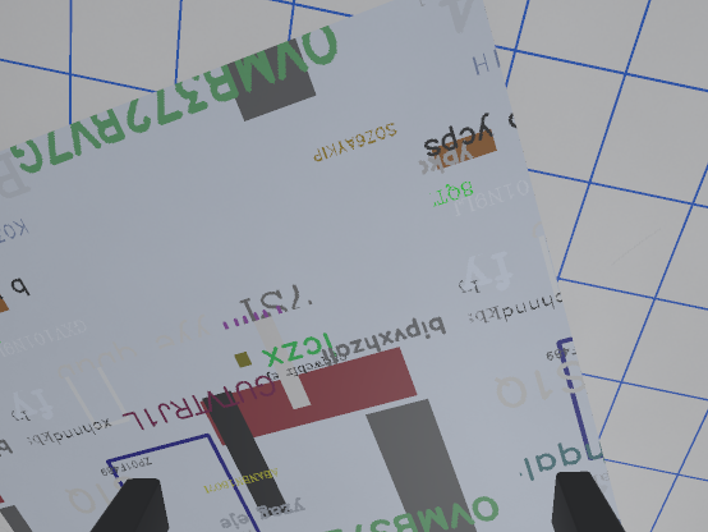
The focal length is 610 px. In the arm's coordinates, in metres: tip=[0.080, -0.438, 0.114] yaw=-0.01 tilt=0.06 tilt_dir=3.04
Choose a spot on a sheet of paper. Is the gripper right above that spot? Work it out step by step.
Sheet of paper: at (286, 316)
Spot straight below the gripper: (371, 409)
Error right in the image ≈ -0.024 m
Error up in the image ≈ 0.033 m
Image right, in the arm's axes = (cos(yaw), sin(yaw)) = (cos(-0.01), sin(-0.01)) = (1.000, -0.010)
Image up, in the arm's axes = (-sin(yaw), cos(yaw)) = (0.010, 1.000)
Move = error right * image right + error up * image up = -0.024 * (1.000, -0.010) + 0.033 * (0.010, 1.000) = (-0.024, 0.033) m
Goal = tip + move = (0.080, -0.438) + (-0.024, 0.033) = (0.056, -0.405) m
Distance to move = sqrt((-0.024)^2 + 0.033^2) = 0.041 m
Lined up (within 0.02 m)? 0.041 >= 0.02, so no
